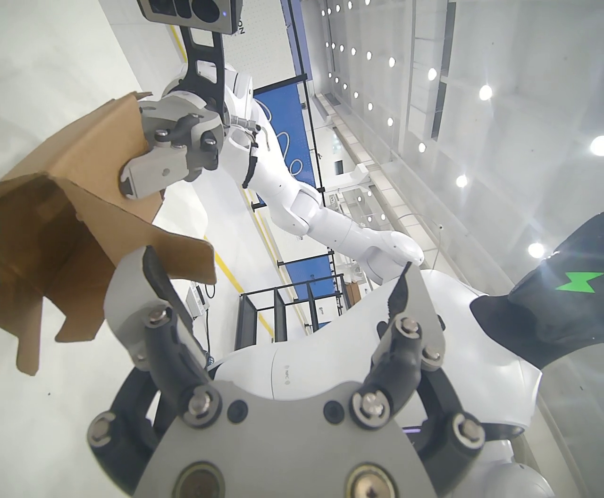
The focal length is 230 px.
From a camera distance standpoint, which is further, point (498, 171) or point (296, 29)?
point (498, 171)

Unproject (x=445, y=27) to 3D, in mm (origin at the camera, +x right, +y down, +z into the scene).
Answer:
(2453, -3536, 3163)

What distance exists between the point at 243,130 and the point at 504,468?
55.5cm

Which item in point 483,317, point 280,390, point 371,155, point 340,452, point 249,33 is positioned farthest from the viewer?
point 371,155

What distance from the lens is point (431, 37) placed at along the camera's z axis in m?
3.431

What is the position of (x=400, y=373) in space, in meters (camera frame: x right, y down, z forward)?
(0.032, 0.035, 0.063)

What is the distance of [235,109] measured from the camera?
0.256m

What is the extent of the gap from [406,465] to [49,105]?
18.95 inches

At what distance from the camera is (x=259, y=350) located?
21.72 inches

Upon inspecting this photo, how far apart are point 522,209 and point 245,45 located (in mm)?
4074

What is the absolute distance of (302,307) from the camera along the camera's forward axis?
432.5 cm

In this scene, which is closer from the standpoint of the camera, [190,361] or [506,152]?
[190,361]

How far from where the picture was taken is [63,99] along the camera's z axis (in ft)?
0.955

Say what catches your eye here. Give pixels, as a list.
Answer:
- carton (71,212)

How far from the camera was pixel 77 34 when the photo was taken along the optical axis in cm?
31.5

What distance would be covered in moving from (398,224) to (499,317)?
5579mm

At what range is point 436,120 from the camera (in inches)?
163.50

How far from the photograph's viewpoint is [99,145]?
0.336ft
